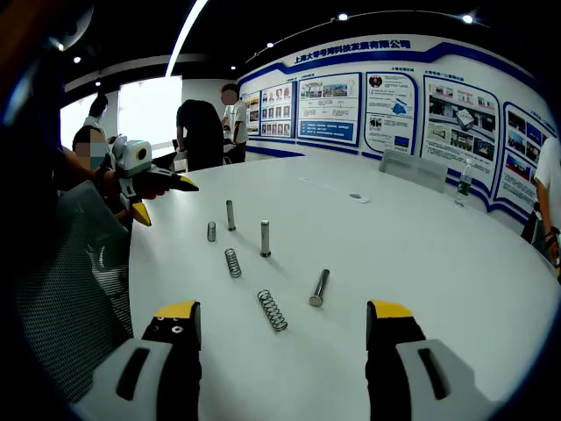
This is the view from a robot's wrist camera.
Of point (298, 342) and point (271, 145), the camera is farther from point (271, 145).
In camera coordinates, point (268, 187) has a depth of 58.9cm.
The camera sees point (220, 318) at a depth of 17.3cm.
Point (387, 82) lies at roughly 146.3cm from the camera.
